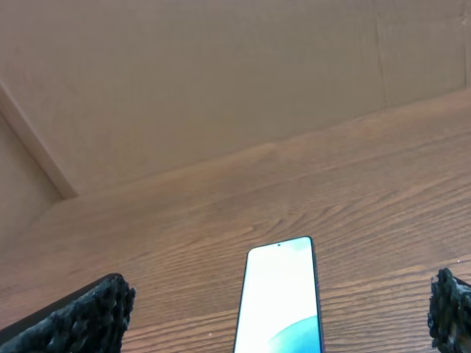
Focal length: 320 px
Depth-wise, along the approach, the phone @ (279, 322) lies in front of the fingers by 4.8 inches.
